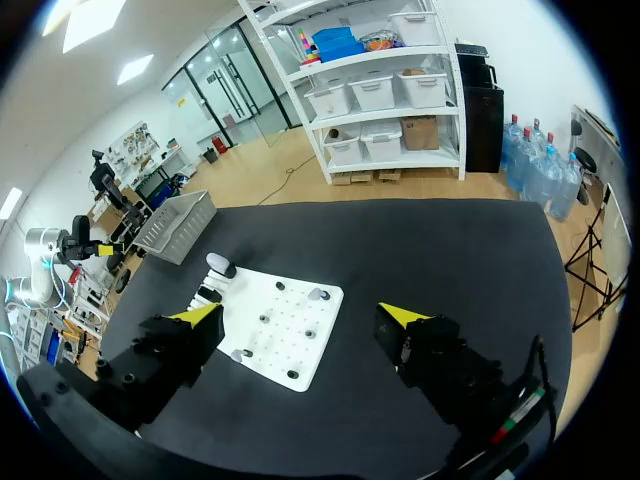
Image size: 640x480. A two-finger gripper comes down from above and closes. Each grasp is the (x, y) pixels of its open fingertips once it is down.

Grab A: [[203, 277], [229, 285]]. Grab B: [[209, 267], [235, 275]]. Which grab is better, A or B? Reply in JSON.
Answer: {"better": "B", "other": "misses"}

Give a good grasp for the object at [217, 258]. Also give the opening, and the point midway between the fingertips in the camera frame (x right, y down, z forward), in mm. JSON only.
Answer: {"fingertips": [[217, 278], [229, 258]], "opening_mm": 48, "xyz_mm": [-160, 69, 381]}

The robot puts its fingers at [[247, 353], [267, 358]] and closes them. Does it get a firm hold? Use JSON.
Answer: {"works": false, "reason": "finger_hits_object"}

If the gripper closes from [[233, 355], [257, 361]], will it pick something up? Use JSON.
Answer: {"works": true}

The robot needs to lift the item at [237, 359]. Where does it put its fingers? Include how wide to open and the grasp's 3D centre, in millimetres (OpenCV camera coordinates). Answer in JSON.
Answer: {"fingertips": [[239, 349], [251, 366]], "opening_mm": 36, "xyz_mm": [-88, 180, 257]}

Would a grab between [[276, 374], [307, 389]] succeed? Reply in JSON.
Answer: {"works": false, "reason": "slips"}

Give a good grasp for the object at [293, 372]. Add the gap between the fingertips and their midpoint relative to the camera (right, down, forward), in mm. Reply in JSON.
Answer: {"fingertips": [[284, 363], [303, 387]], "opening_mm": 44, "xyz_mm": [-17, 181, 224]}

